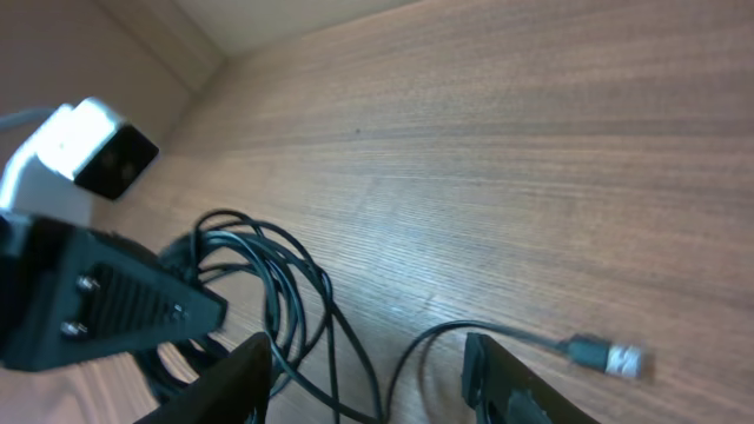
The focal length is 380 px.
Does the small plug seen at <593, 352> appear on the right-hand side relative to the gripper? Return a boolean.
true

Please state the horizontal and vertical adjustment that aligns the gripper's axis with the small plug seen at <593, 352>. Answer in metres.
0.109 right / 0.070 down

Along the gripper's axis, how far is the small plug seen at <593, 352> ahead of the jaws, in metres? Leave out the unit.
0.071

